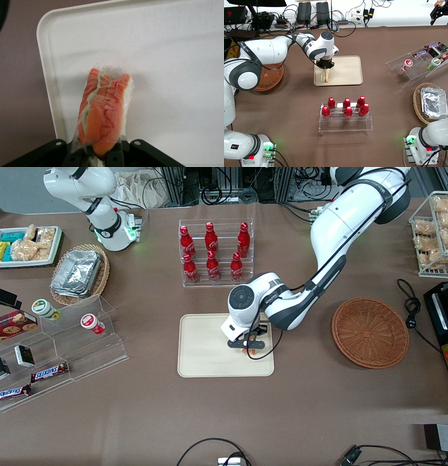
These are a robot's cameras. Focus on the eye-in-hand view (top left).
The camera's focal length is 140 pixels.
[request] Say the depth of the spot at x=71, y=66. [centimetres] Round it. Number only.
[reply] 20
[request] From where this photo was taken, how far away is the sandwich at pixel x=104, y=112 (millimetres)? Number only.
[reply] 113
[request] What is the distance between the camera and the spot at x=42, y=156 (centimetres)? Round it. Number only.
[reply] 9
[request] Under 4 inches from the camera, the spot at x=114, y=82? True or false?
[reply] false
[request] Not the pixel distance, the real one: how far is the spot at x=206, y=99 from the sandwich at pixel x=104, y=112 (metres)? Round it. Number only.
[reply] 0.16
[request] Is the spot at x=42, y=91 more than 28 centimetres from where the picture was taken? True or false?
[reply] false
